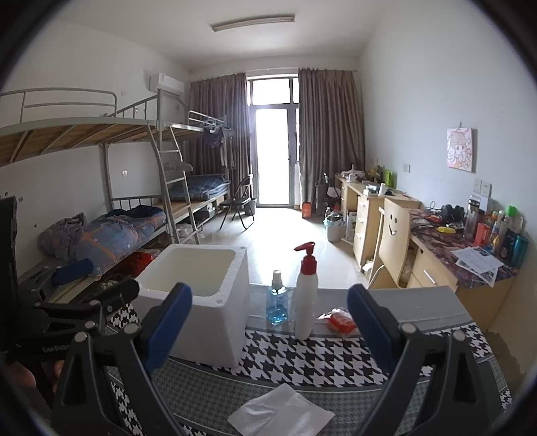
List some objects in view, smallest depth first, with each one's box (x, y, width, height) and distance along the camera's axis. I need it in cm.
1. white foam box: [132, 244, 118, 123]; 26.0 cm
2. white pump bottle: [294, 242, 24, 98]; 33.0 cm
3. red plastic package: [319, 308, 39, 29]; 37.8 cm
4. clear blue spray bottle: [266, 270, 23, 55]; 39.4 cm
5. wooden chair: [368, 198, 42, 91]; 107.0 cm
6. white air conditioner: [149, 73, 36, 22]; 236.3 cm
7. trash bin: [324, 211, 22, 31]; 245.8 cm
8. blue plaid quilt: [169, 174, 62, 27]; 319.7 cm
9. black folding chair: [219, 174, 36, 57]; 328.6 cm
10. trash bin: [244, 198, 13, 18]; 333.5 cm

